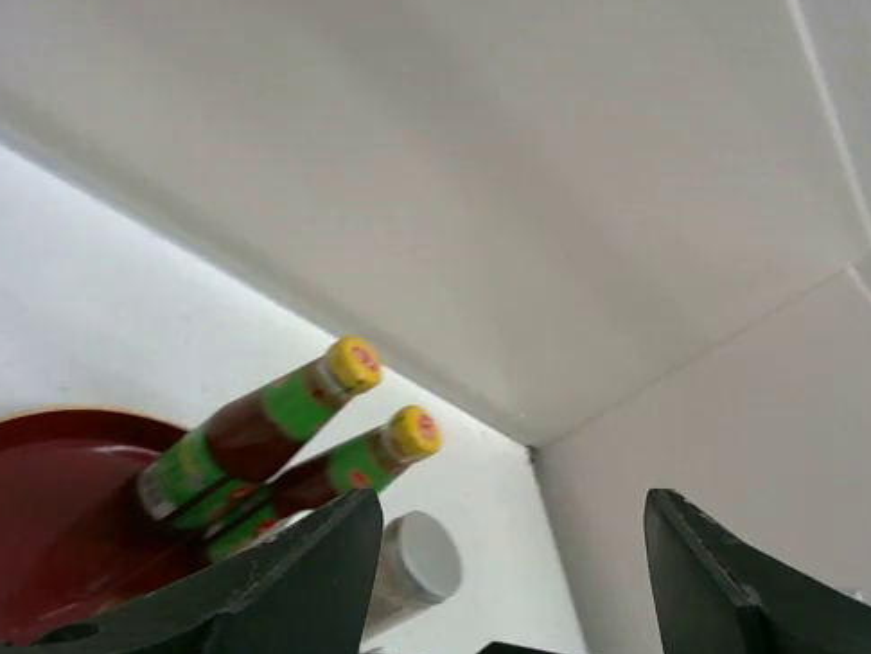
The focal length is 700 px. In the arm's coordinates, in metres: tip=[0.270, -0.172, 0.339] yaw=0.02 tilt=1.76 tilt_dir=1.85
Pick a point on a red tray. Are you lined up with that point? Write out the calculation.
Red tray: pixel (65, 550)
Going straight down, the gripper lands: left of the picture
Offset right in the picture ≈ -0.014 m, ignoring height (the point only appears right of the landing spot because of the viewpoint)
Offset up in the picture ≈ 0.181 m
Picture right, in the arm's axes = (cos(yaw), sin(yaw)) = (cos(0.02), sin(0.02)) = (1.000, 0.020)
Picture up, in the arm's axes = (-sin(yaw), cos(yaw)) = (-0.020, 1.000)
Move = offset right × picture right + offset up × picture up = -0.014 × (1.000, 0.020) + 0.181 × (-0.020, 1.000) = (-0.018, 0.181) m
New position = tip + move = (0.270, -0.172) + (-0.018, 0.181) = (0.252, 0.009) m
Distance to move = √((-0.018)² + 0.181²) = 0.182 m
Lined up (within 0.02 m)? 0.182 ≥ 0.02, so no
